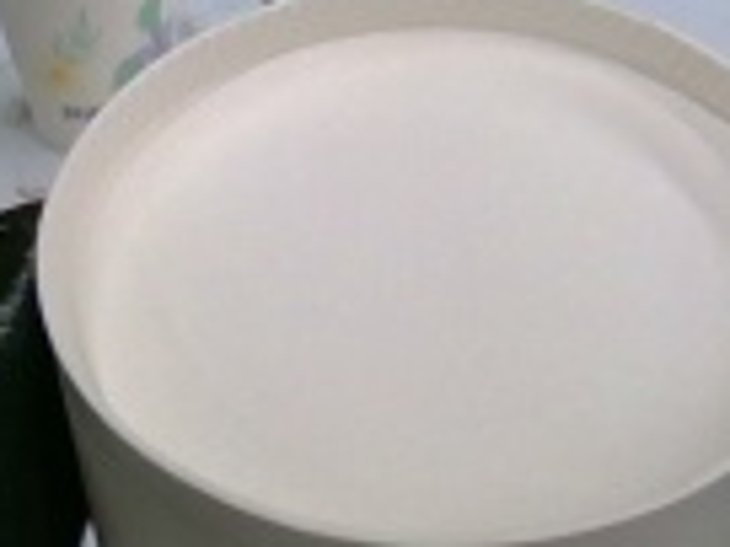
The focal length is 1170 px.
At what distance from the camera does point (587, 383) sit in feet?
0.267

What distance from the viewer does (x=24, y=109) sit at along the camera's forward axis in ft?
1.503

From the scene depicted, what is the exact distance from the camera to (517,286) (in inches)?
3.40

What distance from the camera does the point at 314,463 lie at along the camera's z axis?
0.078 m

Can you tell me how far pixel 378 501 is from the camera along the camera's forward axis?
7.6 centimetres

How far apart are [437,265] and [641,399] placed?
1.8 centimetres

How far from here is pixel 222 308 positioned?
8.6 centimetres

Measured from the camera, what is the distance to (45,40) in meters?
0.397

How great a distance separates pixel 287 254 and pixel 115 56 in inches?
13.14

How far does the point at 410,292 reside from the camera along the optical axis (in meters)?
0.086

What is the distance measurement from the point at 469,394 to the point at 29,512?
33 millimetres

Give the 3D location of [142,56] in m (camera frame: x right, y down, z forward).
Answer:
(-0.078, -0.076, 0.412)

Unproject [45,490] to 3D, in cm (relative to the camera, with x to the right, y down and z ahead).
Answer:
(-2.4, 1.7, 8.7)

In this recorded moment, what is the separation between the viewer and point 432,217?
0.298 ft

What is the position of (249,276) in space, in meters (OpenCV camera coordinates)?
(-0.009, 0.000, 0.088)
